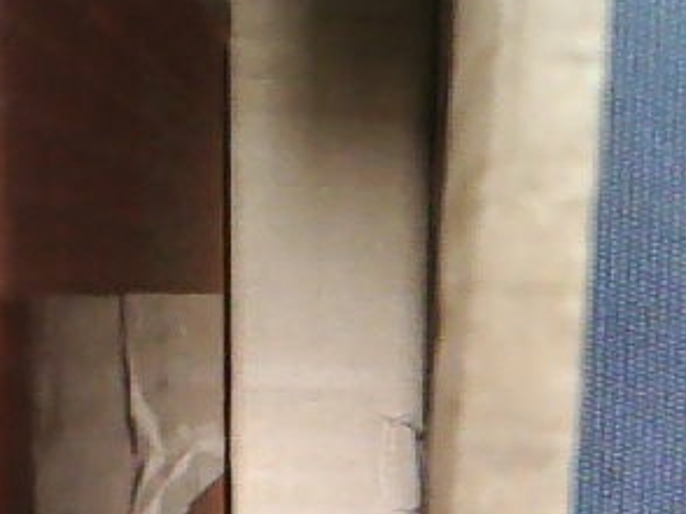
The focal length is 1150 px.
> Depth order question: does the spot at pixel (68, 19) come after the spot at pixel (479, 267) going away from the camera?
Yes.
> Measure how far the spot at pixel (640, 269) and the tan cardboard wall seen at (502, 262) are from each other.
That's roughly 0.199 m.
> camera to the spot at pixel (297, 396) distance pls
0.255 m, roughly.
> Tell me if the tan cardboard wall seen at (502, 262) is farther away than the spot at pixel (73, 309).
No.
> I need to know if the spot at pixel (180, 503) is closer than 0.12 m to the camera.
No.
